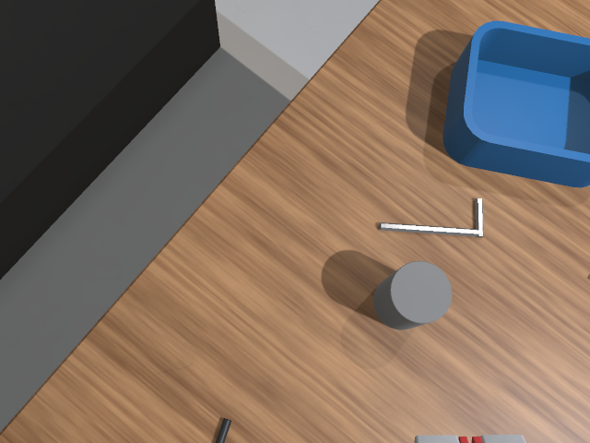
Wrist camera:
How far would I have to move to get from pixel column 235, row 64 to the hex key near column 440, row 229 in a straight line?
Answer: 83.8 centimeters.
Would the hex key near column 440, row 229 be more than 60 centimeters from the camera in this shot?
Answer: No.
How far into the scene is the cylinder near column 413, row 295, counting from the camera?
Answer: 36.5 centimeters.
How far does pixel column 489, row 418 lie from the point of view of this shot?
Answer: 40.5 centimeters.
